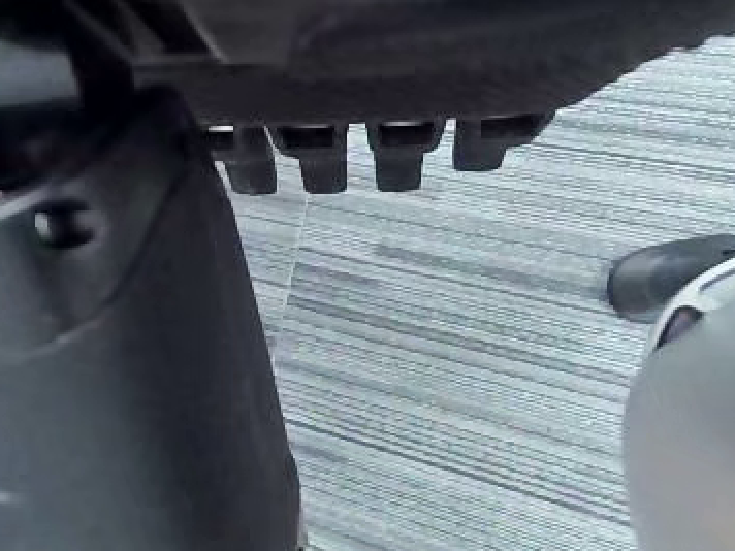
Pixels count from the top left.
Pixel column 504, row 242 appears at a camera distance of 0.594 meters.
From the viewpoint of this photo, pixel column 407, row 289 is 0.615 meters away.
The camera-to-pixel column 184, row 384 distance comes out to 0.059 meters.
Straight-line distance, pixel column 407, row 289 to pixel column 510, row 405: 0.145 meters.
